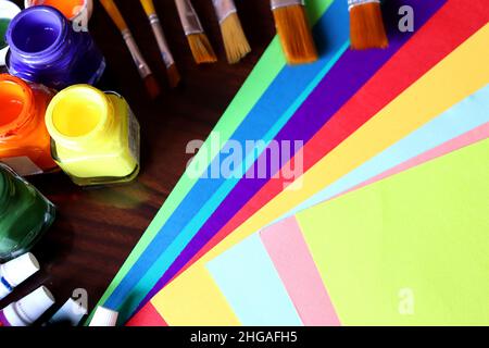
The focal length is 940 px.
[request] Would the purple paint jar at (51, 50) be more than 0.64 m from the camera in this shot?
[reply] no
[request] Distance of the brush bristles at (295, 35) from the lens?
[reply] approximately 0.431 m
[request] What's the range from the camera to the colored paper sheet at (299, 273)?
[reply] approximately 0.410 m
